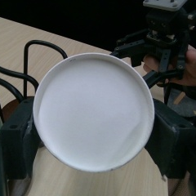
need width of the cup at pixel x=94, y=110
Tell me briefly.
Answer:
Somewhere near 53 mm.
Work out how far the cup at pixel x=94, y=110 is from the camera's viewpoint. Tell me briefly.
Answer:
Roughly 81 mm.
